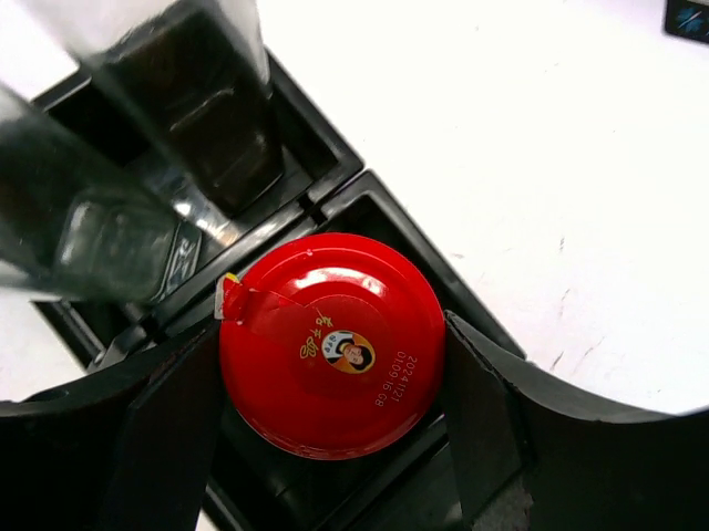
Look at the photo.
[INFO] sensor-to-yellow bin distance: not in the image
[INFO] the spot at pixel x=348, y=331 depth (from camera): 119 mm
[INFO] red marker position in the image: red marker not found
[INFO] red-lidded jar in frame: YES
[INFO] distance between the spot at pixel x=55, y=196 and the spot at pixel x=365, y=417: 112 mm
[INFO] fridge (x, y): fridge not found
